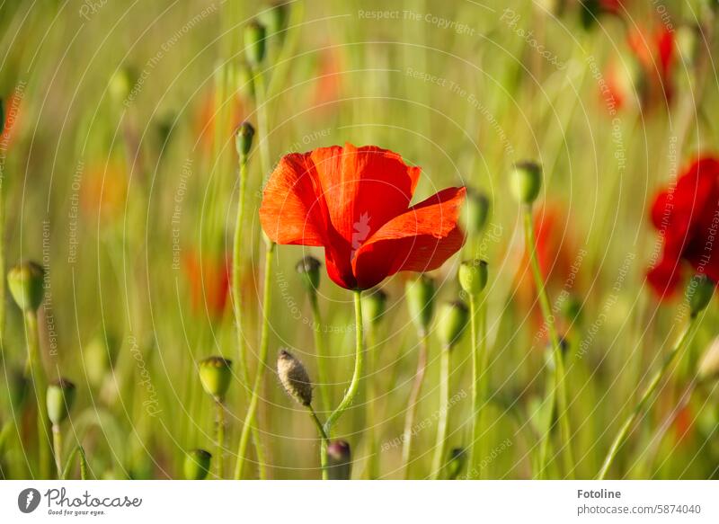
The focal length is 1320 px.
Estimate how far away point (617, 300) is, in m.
0.540
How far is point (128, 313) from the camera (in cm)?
52.7
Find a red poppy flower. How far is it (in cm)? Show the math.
Location: (360, 214)
Opposite edges: (265, 187), (463, 241)
Size in the image = √((463 − 265)² + (241 − 187)²) = 205 px
True size ≈ 6.7 cm
Distance = focal length × true size / size in the image = 1320 × 6.7 / 205 = 43.1 cm
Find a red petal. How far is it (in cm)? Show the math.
Location: (412, 240)
Opposite edges: (356, 277), (466, 191)
Size in the image = √((466 − 356)² + (277 − 191)²) = 140 px
True size ≈ 4.6 cm
Distance = focal length × true size / size in the image = 1320 × 4.6 / 140 = 43.4 cm
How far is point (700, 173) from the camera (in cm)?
47.7
